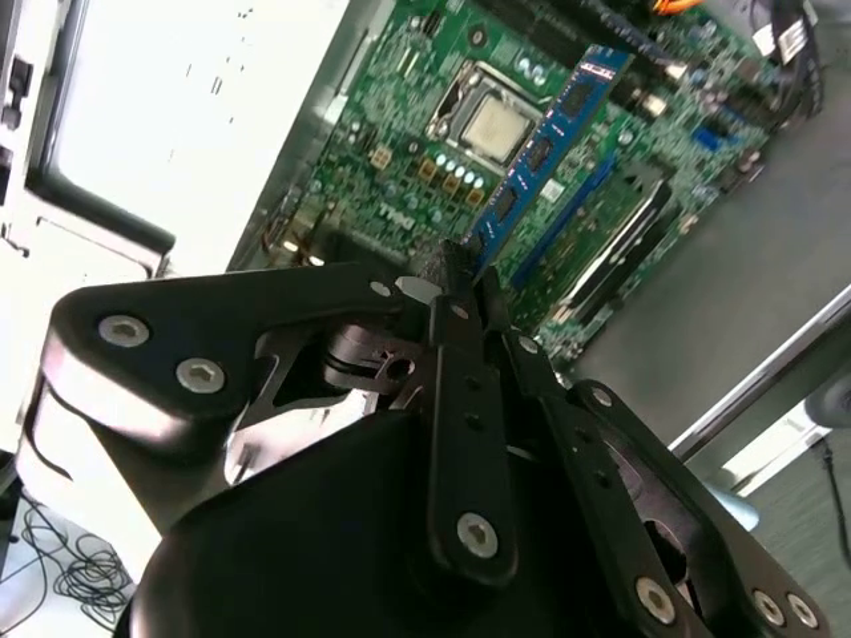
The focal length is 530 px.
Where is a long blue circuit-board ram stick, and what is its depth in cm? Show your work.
Pixel: (601, 67)
Edges: (474, 258), (613, 50)
Size in pixels = √((613 − 474)² + (258 − 50)²) = 250 px
Physical size ≈ 6.7 cm
Distance from the camera = focal length × physical size ÷ size in pixels = 530 × 6.7 ÷ 250 = 14.2 cm
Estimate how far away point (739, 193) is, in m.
0.340
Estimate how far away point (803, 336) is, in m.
0.237
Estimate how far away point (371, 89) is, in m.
0.322
